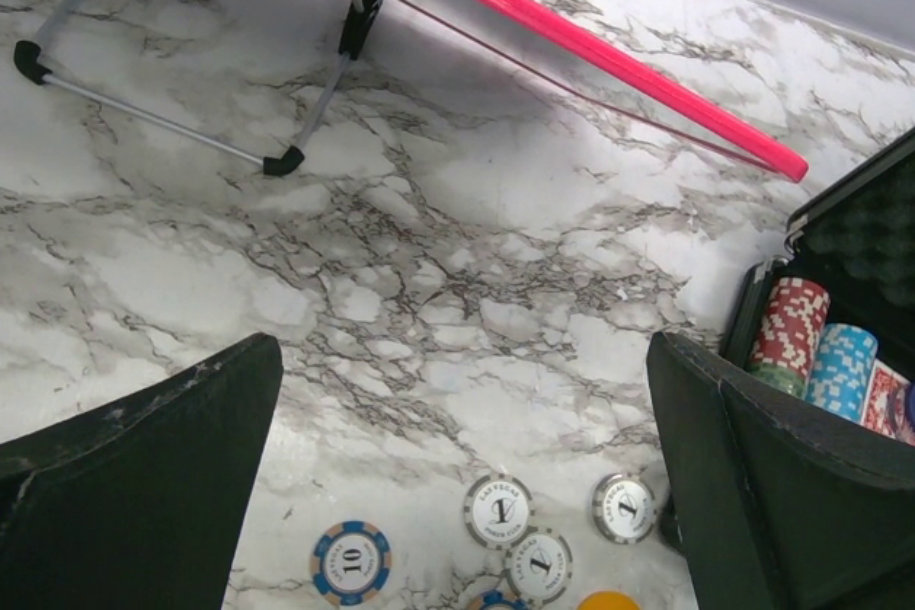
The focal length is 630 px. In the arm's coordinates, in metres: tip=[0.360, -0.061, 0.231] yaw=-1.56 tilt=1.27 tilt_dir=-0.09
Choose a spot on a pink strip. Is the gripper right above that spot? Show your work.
Pink strip: pixel (575, 37)
Going straight down, the gripper lands at: (353, 444)
Offset right in the picture ≈ 0.016 m
Offset up in the picture ≈ 0.069 m
Picture right, in the arm's axes = (cos(yaw), sin(yaw)) = (cos(-1.56), sin(-1.56)) = (0.011, -1.000)
Picture up, in the arm's axes = (-sin(yaw), cos(yaw)) = (1.000, 0.011)
Move = offset right · picture right + offset up · picture up = 0.016 · (0.011, -1.000) + 0.069 · (1.000, 0.011) = (0.069, -0.015) m
Goal = tip + move = (0.360, -0.061) + (0.069, -0.015) = (0.429, -0.076) m
Length of the move = √(0.069² + (-0.015)²) = 0.071 m
Lined up (within 0.02 m)? 0.071 ≥ 0.02, so no
